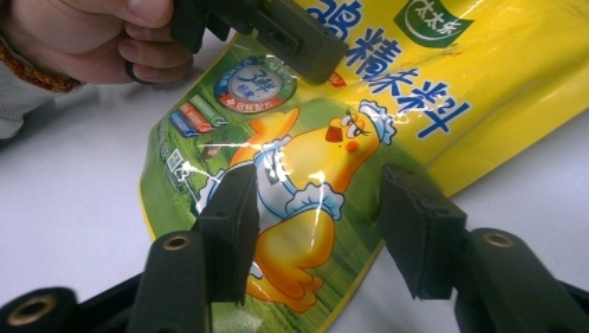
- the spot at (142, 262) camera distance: 13.9 centimetres
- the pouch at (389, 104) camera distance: 9.1 centimetres
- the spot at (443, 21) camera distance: 10.2 centimetres
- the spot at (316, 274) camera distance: 8.3 centimetres
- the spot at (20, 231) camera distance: 17.6 centimetres
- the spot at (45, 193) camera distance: 18.9 centimetres
